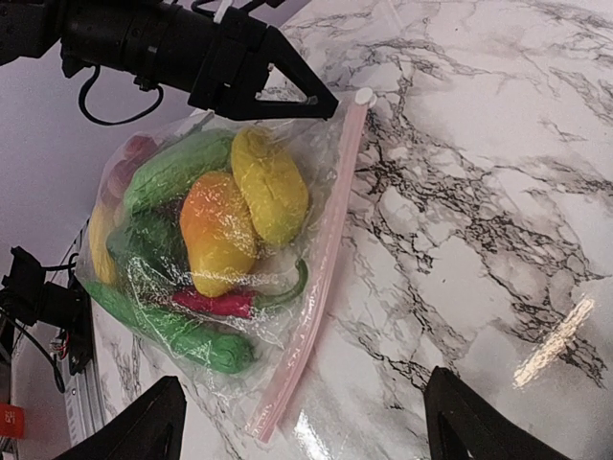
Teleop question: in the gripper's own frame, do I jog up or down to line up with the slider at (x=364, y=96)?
up

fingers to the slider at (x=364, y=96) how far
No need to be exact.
~22 centimeters

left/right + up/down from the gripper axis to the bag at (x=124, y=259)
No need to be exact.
left by 15 centimeters, then down by 5 centimeters

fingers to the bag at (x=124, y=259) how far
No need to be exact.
~22 centimeters

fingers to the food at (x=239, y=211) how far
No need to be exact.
~17 centimeters

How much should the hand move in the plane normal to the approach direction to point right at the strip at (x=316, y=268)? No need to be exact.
right by 1 centimeter, then down by 3 centimeters

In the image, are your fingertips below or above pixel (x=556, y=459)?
above

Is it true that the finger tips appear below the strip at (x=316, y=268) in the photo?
yes

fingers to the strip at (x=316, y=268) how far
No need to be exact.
~13 centimeters

